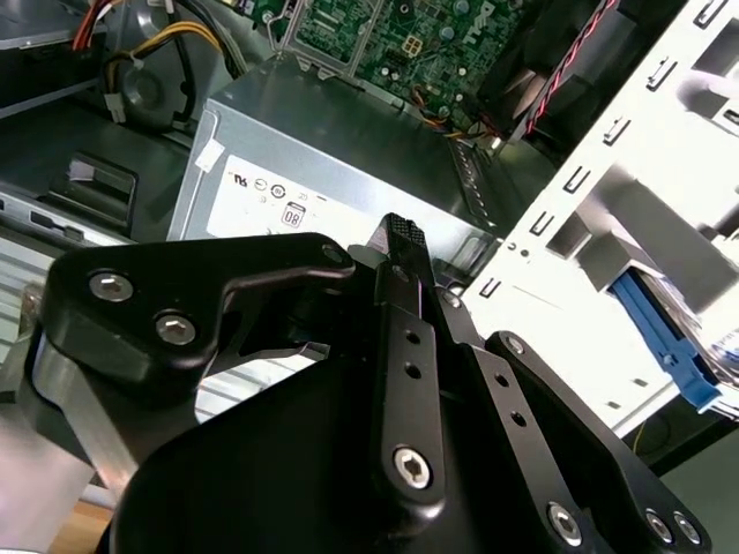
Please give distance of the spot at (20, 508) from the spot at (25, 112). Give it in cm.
31.3 cm
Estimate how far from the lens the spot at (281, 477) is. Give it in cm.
6.3 cm
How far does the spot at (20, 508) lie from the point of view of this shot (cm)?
37.1 cm
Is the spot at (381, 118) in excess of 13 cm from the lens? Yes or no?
yes
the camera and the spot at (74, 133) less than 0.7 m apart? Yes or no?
yes
